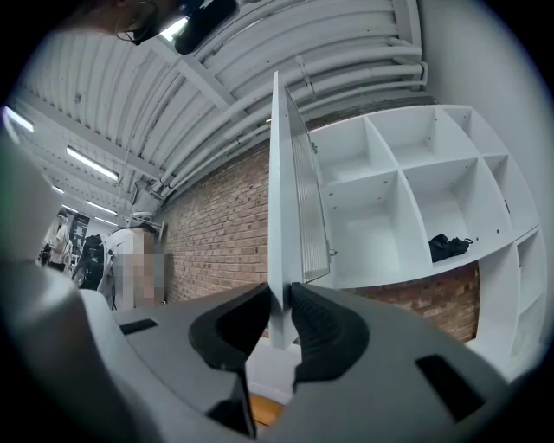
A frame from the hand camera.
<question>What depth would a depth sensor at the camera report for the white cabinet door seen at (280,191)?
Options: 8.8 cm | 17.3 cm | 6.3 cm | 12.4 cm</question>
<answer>12.4 cm</answer>
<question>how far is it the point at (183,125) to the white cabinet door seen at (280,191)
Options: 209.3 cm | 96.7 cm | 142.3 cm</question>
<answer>209.3 cm</answer>
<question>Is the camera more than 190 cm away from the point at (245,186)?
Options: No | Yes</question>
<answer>No</answer>
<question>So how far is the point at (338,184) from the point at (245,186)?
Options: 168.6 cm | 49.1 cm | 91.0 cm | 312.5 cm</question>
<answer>91.0 cm</answer>
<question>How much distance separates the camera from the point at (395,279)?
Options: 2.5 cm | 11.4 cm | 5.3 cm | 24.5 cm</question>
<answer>24.5 cm</answer>
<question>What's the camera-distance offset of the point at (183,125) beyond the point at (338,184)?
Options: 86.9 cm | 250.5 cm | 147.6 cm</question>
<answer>86.9 cm</answer>
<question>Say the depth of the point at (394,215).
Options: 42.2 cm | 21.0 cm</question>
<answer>42.2 cm</answer>
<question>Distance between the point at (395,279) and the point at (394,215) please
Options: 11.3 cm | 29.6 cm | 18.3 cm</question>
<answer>29.6 cm</answer>
